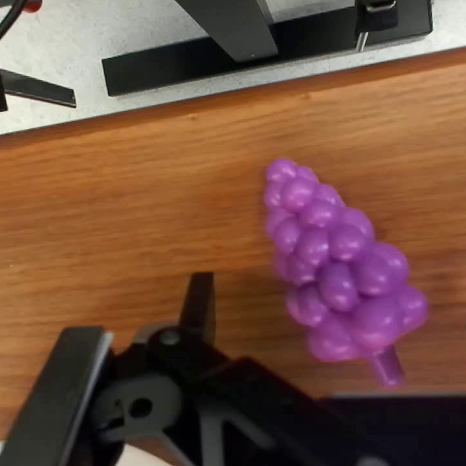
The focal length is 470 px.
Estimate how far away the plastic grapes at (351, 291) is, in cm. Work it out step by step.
True size ≈ 8.6 cm
Edges: (279, 159), (400, 382)
Size in the image = √((400 - 279)² + (382 - 159)²) = 254 px
Distance from the camera = focal length × true size / size in the image = 470 × 8.6 / 254 = 15.9 cm
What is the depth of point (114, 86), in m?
0.955
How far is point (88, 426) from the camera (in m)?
0.090
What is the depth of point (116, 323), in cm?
19.1
